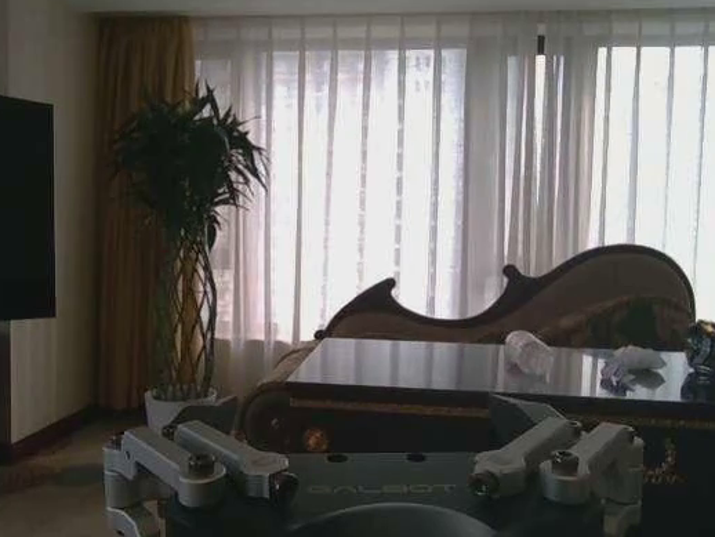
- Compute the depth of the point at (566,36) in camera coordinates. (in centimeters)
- ~305 cm.
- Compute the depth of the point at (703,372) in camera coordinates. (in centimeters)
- ~105 cm.
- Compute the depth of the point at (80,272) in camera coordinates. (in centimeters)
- ~294 cm.
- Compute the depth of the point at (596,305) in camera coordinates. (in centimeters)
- ~230 cm.
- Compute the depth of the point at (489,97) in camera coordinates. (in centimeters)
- ~307 cm.
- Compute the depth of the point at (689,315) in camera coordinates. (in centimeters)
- ~222 cm.
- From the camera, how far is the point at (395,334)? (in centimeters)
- ~242 cm.
